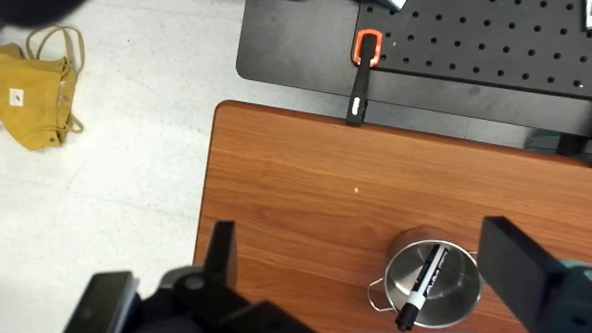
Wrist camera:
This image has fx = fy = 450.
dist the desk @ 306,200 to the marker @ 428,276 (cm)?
16.9 cm
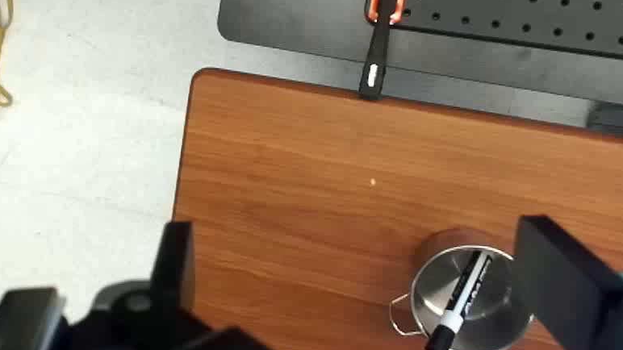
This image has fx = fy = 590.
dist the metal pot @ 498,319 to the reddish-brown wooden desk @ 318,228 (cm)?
18.3 cm
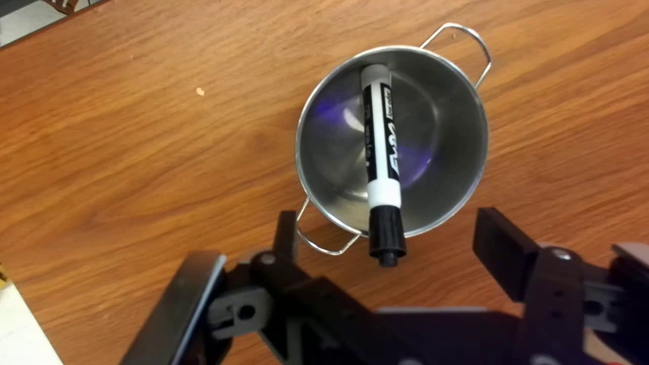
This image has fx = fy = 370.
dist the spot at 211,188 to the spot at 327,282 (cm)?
19.1 cm
